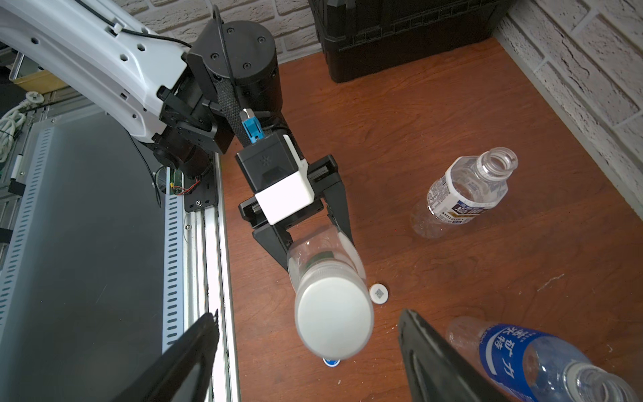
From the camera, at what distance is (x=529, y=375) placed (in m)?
0.198

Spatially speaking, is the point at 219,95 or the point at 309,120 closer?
the point at 219,95

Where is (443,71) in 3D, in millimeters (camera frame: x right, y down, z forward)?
(309, -272, 521)

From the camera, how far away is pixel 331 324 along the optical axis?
0.104 m

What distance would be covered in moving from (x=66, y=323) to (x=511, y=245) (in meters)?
0.830

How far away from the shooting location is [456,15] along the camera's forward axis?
45.8 cm

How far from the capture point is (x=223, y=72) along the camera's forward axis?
174mm

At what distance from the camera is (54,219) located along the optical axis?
51.3 centimetres

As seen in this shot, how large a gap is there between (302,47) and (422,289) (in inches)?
25.53

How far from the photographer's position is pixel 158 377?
64mm

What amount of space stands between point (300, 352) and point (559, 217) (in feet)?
1.622

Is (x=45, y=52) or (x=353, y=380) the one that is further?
(x=353, y=380)

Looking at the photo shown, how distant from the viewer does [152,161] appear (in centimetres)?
53.1

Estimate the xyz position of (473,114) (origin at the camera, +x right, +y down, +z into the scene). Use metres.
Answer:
(0.347, -0.164, 0.477)

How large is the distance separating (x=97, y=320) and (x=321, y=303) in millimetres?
550

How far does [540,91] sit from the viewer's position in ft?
1.564

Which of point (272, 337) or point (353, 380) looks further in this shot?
point (272, 337)
